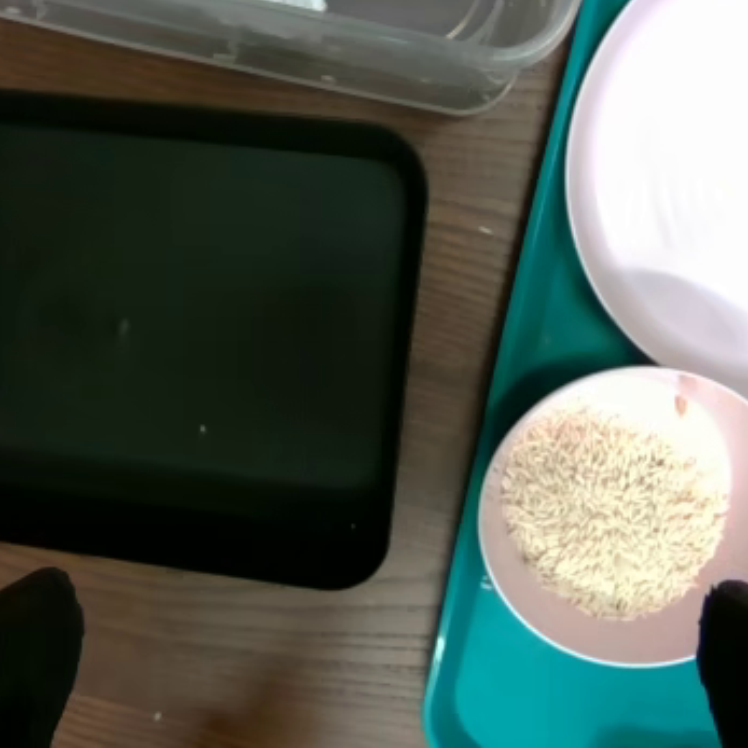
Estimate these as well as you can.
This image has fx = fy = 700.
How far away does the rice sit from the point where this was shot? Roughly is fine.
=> 12 inches
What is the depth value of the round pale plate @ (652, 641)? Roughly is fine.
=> 11 inches
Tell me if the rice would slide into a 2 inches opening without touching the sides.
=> no
